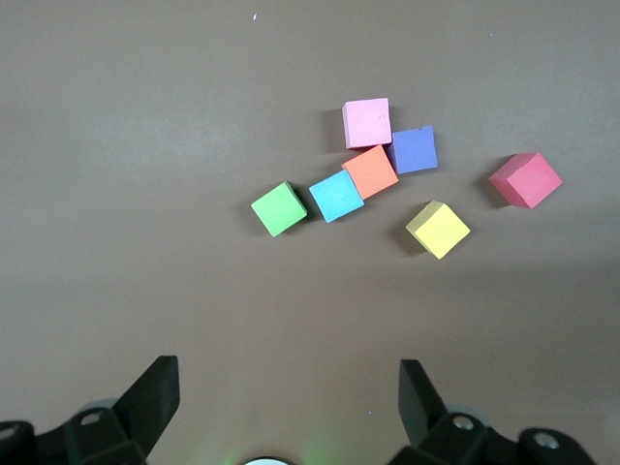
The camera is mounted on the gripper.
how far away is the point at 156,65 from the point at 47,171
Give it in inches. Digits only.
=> 9.7
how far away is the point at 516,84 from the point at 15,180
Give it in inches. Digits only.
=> 32.0
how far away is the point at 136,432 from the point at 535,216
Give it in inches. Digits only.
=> 26.1
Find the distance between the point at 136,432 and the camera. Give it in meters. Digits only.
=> 0.116
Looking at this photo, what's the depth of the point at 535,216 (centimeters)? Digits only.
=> 61.8
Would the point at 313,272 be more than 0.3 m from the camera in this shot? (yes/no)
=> Yes
